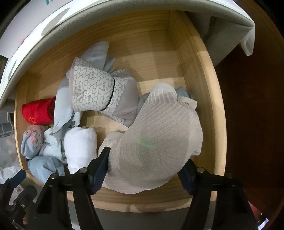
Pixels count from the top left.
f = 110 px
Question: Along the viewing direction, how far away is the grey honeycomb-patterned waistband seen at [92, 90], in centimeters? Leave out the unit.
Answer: 10.4

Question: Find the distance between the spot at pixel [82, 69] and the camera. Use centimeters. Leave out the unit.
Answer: 9.3

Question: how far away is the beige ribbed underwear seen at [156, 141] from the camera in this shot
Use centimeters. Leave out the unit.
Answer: 7.3

